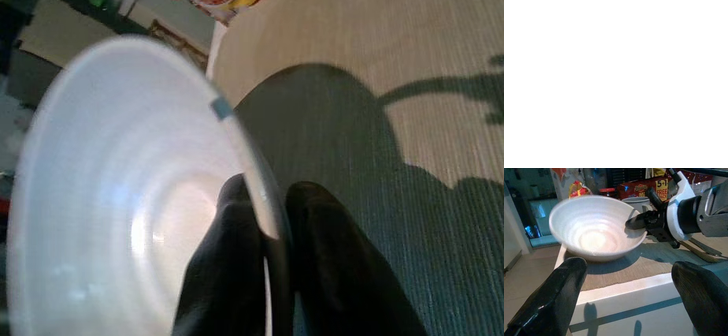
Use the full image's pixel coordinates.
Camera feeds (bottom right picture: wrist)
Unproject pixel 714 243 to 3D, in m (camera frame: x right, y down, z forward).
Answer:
(0.199, -0.017, 0.291)

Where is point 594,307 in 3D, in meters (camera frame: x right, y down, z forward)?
(-0.029, 0.073, 0.186)

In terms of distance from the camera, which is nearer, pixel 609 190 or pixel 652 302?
pixel 652 302

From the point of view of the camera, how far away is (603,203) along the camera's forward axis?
30.1 centimetres

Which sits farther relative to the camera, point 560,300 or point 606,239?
point 606,239

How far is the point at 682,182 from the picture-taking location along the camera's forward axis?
20.8cm

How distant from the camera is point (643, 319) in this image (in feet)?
0.814

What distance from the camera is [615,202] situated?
30.2 centimetres

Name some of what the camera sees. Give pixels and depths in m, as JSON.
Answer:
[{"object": "raised bowl", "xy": [595, 227], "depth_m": 0.301}]

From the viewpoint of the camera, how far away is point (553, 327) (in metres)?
0.061

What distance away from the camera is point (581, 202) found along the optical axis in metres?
0.282

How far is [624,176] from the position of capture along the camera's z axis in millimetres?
595

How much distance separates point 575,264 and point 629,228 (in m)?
0.204

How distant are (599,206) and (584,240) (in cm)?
8.1

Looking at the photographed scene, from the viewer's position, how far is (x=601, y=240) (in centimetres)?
29.0

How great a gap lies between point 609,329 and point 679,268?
196 millimetres

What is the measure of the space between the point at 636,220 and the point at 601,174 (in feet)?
1.330

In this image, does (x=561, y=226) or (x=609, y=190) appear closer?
(x=561, y=226)
